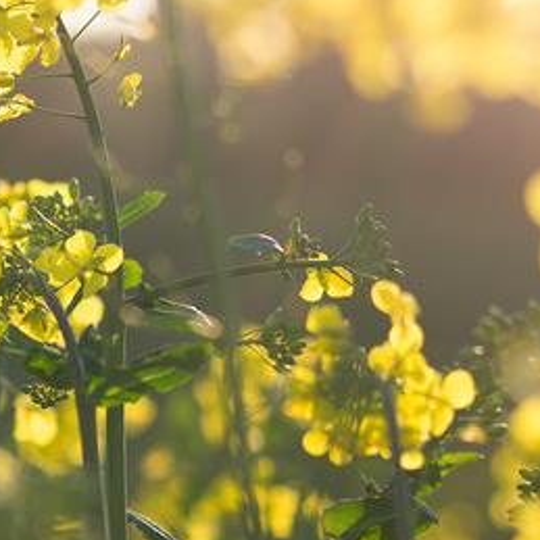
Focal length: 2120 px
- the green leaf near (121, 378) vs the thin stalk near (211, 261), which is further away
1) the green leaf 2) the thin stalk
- 2) the thin stalk
